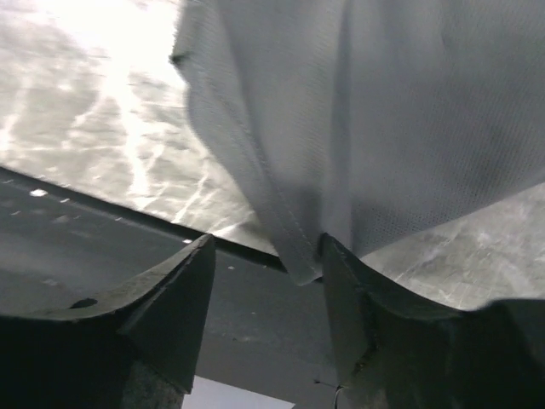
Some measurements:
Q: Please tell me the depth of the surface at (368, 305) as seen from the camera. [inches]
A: 3.0 inches
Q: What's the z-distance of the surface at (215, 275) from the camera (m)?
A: 0.185 meters
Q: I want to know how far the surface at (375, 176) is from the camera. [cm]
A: 13.6 centimeters
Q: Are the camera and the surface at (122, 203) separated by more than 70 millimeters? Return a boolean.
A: True
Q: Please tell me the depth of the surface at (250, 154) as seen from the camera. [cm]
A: 13.7 centimeters
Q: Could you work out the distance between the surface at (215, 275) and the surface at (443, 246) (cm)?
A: 11.9 centimeters
